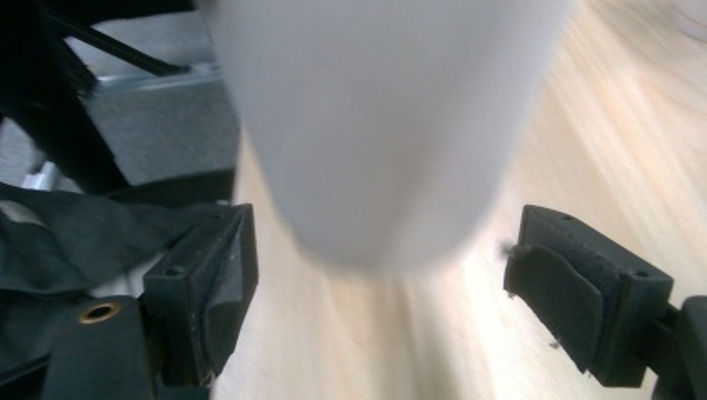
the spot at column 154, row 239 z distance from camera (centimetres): 28
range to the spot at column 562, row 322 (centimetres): 8
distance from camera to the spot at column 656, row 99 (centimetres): 21
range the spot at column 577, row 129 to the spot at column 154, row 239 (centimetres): 30
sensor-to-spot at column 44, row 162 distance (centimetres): 94
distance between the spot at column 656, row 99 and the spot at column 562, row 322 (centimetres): 20
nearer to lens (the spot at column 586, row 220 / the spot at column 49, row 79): spot at column 586, row 220
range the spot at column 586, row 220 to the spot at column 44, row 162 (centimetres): 120
